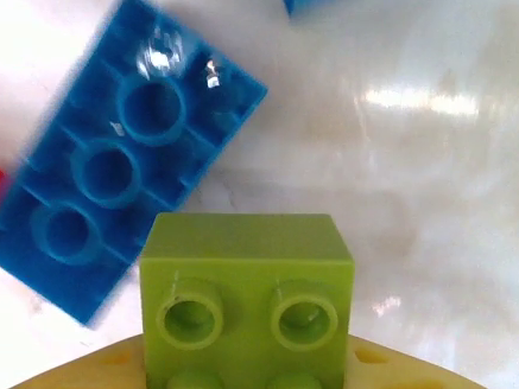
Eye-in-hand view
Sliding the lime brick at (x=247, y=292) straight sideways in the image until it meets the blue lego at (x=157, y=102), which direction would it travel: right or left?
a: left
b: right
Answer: a
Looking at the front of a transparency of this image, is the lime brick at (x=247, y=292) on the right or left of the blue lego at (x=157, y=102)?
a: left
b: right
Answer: b
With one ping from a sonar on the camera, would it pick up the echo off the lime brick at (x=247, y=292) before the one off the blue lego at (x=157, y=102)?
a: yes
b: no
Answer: a
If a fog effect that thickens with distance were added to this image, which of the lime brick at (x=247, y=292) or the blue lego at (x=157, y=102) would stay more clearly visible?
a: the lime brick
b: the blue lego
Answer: a
